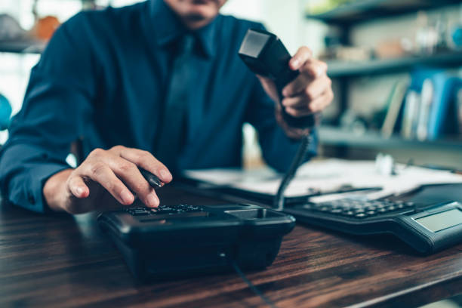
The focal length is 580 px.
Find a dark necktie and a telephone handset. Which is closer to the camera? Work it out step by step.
Dark necktie: pixel (176, 107), depth ~ 121.0 cm
Telephone handset: pixel (272, 66), depth ~ 89.4 cm
Comparison: 89.4 < 121.0
Closer: telephone handset
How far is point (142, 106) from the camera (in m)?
1.249
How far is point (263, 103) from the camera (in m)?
1.403
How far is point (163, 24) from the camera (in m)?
1.197
